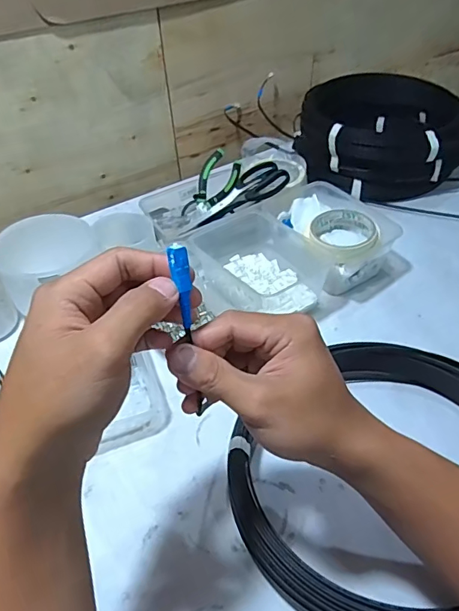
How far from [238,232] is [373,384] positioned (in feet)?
1.00

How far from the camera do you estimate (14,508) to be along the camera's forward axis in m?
0.22

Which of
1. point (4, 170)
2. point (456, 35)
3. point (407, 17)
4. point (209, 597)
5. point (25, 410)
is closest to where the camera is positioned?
point (25, 410)

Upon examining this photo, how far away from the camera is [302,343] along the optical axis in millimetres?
276

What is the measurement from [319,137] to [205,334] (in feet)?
1.99

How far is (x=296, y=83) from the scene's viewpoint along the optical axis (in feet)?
3.47

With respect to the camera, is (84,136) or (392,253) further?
(84,136)

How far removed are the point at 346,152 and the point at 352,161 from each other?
1.8 centimetres

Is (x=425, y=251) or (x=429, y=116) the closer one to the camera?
(x=425, y=251)

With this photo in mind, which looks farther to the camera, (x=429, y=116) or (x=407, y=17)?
(x=407, y=17)

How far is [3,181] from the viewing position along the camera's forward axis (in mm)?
831

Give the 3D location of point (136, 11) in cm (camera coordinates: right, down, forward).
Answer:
(-14.8, -47.4, 79.2)

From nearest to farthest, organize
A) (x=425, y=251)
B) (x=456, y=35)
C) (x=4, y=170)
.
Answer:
(x=425, y=251)
(x=4, y=170)
(x=456, y=35)

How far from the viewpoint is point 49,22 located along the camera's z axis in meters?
0.74

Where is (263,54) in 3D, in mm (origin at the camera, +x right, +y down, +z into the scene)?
(72, -523, 1012)

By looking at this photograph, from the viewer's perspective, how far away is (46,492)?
232 millimetres

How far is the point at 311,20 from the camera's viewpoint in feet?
3.27

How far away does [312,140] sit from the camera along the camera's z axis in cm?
80.1

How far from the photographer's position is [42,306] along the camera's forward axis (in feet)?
0.79

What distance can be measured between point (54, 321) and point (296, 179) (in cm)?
58.1

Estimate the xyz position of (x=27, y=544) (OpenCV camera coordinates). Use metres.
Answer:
(-0.097, 0.115, 0.223)

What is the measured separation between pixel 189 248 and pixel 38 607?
0.45 metres

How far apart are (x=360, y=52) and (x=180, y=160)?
535 mm
